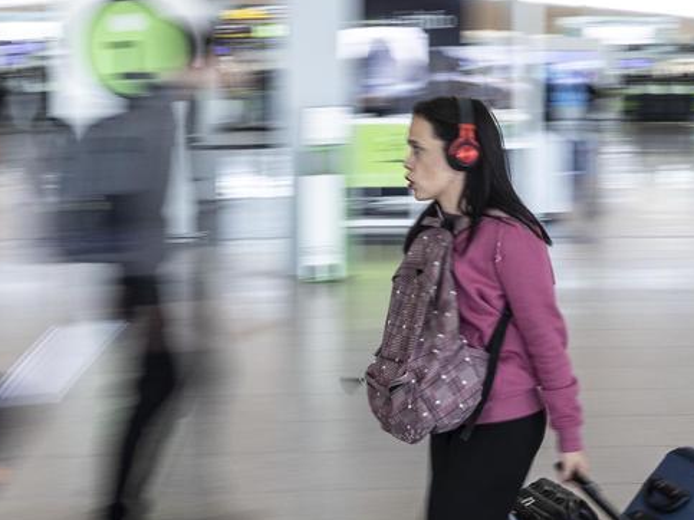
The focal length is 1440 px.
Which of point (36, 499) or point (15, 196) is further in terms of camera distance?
point (15, 196)

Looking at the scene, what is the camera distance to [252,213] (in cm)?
1549

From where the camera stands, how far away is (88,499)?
17.5 feet

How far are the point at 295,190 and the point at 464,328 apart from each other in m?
7.12

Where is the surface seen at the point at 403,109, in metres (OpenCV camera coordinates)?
(0.49, -1.31, 12.48)

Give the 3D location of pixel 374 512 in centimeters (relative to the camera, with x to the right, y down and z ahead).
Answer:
(10, 89, 510)

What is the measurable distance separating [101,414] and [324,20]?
15.1 ft

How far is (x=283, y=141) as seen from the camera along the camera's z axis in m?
11.0

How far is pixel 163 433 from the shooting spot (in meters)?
4.69

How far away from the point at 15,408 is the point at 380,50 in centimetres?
892

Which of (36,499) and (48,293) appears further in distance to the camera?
(48,293)

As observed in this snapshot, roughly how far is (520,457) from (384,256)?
8.56m

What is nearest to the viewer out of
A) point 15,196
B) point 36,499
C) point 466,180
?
point 466,180

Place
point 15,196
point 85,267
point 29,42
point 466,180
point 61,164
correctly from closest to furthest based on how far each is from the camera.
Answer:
point 466,180 → point 61,164 → point 85,267 → point 15,196 → point 29,42

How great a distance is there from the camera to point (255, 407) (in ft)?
21.9

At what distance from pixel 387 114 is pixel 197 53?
7.69 m

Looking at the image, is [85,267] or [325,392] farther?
[85,267]

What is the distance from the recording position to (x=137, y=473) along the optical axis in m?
4.68

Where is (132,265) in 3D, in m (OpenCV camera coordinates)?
(-0.66, 0.01, 4.47)

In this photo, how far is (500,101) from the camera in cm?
1311

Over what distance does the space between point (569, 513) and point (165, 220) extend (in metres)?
1.62

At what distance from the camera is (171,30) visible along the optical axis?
4.51 meters

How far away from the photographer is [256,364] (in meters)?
7.61
